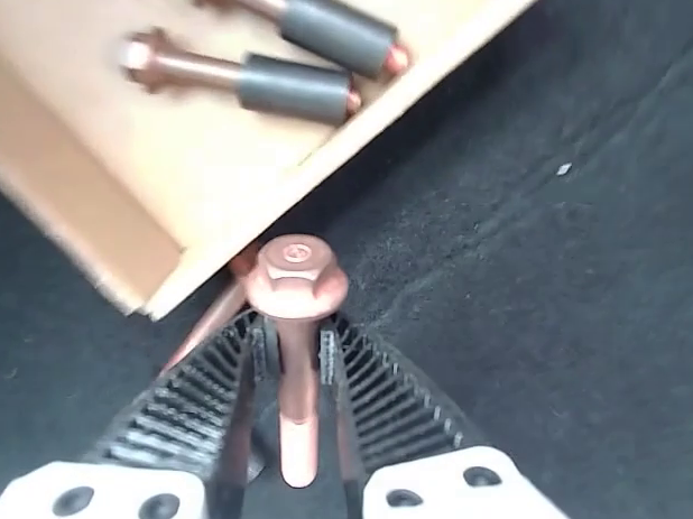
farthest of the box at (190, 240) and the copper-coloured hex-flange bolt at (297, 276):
the box
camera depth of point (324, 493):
23.5 centimeters
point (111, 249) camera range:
16.4 centimeters
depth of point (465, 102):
18.0 centimeters
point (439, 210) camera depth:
19.2 centimeters
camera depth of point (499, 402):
21.3 centimeters
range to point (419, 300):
20.4 centimeters
